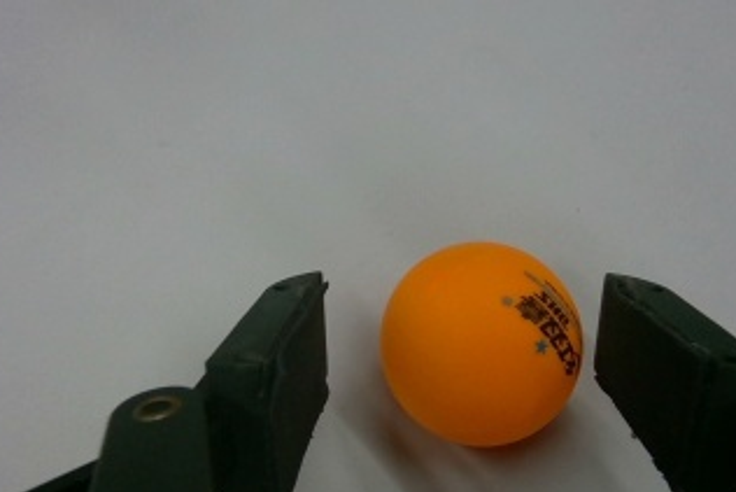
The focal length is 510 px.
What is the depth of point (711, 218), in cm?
14.5
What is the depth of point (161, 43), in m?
0.16
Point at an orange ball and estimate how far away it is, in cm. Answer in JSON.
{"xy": [480, 332], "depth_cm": 8.4}
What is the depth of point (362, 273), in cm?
12.8
